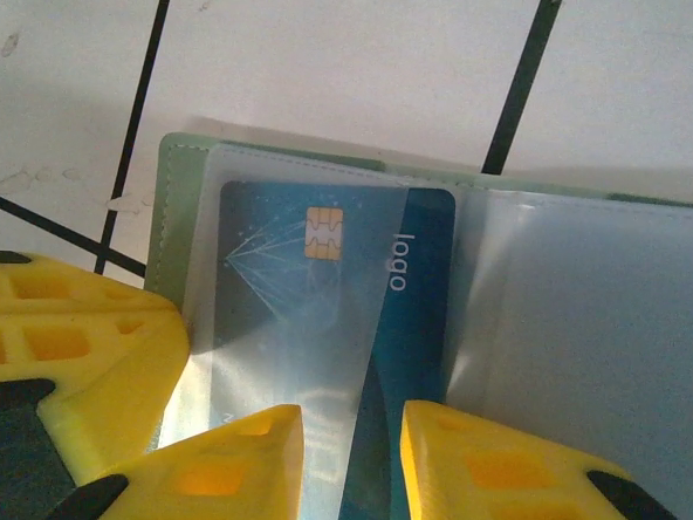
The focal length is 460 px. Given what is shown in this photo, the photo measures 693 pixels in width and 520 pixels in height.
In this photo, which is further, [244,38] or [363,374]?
[244,38]

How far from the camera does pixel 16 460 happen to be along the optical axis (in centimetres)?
7.3

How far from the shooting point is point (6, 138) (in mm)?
153

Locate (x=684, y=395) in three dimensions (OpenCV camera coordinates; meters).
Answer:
(0.059, 0.024, 0.081)

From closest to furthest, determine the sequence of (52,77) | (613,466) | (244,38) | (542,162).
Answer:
(613,466) → (542,162) → (244,38) → (52,77)

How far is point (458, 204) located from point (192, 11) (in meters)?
0.089

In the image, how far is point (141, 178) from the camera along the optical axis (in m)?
0.131

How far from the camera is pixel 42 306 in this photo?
0.093 meters

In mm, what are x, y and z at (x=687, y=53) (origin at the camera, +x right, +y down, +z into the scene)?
(61, -37, 82)

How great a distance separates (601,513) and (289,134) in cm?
9.5

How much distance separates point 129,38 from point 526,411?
0.142 metres

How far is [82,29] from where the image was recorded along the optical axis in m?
0.139

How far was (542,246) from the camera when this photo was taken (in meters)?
0.091

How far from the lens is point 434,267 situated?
3.61 inches

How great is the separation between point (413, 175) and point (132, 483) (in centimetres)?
7.6

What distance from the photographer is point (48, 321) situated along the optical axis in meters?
0.089

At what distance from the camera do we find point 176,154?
4.94 inches

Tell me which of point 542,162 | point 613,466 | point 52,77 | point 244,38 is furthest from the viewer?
point 52,77

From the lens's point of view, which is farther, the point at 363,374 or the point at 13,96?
the point at 13,96

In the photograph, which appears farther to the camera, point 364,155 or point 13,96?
point 13,96

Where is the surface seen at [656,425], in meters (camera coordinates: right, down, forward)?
(0.055, 0.030, 0.082)

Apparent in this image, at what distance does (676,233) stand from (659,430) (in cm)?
3.5

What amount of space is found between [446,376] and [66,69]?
0.472ft
